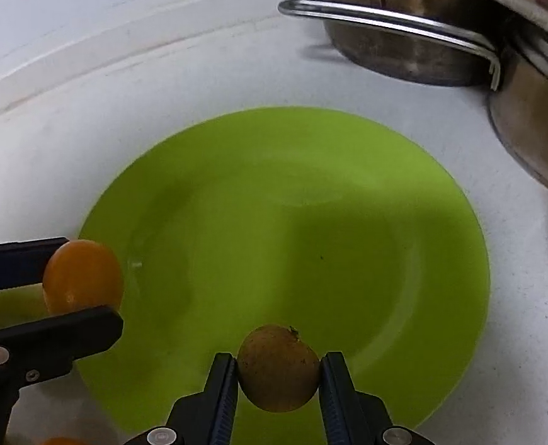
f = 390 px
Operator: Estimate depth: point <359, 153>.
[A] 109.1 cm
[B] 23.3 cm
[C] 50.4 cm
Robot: B
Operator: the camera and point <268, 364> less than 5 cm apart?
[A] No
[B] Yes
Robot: A
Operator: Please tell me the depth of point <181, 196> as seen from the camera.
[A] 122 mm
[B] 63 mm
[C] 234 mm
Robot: C
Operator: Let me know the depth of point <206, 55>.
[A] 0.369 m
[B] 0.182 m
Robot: A
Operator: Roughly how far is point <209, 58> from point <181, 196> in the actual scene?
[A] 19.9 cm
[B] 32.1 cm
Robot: A
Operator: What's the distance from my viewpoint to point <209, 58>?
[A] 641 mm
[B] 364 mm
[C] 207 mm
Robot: B
